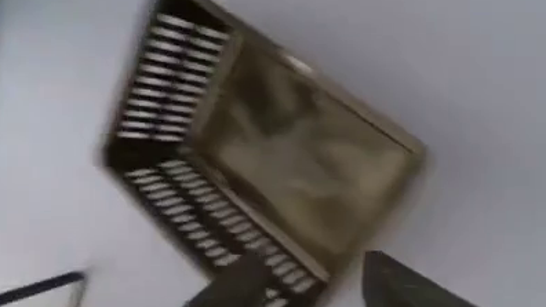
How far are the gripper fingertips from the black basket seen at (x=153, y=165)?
Around 0.188 m

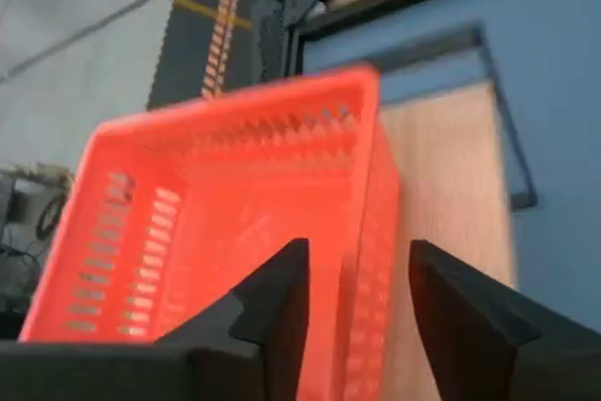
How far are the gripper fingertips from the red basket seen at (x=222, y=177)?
Around 0.127 m

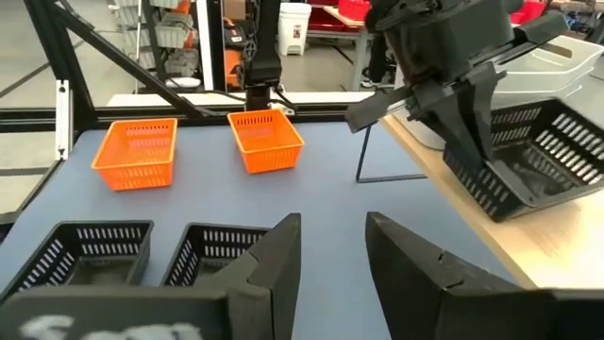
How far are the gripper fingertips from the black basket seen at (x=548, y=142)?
Around 0.376 m

